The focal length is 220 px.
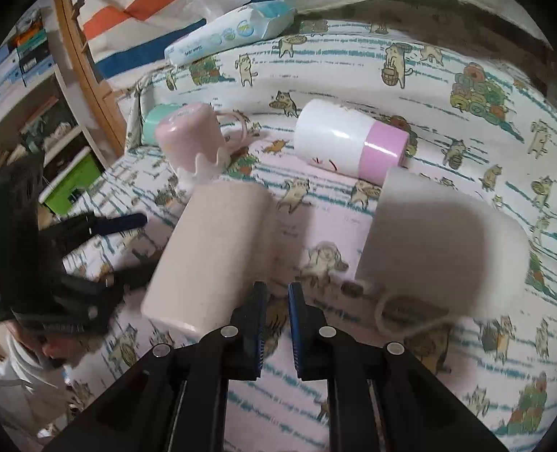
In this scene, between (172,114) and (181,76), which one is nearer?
(172,114)

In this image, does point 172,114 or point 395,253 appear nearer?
point 395,253

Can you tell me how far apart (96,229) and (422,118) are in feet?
1.172

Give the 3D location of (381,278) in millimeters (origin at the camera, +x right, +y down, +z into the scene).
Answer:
(59, 30, 115)

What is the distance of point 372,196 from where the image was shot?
8.39 inches

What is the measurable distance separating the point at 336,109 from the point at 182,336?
9.87 inches

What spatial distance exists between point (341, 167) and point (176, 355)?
208mm

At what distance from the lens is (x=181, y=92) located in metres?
0.350

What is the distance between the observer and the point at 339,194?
223 mm

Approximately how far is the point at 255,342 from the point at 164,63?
53.2 cm

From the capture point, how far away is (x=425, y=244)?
95 mm

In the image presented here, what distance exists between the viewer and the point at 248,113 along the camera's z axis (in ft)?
1.056

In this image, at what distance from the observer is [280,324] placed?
14.9 cm

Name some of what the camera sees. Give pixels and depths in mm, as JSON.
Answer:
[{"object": "grey mug", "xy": [442, 252], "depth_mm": 91}]

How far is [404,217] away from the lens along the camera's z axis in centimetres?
10.0

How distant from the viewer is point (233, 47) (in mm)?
239

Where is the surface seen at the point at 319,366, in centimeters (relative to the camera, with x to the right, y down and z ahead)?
(1.4, 4.9, 6.5)

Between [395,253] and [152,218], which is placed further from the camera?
[152,218]
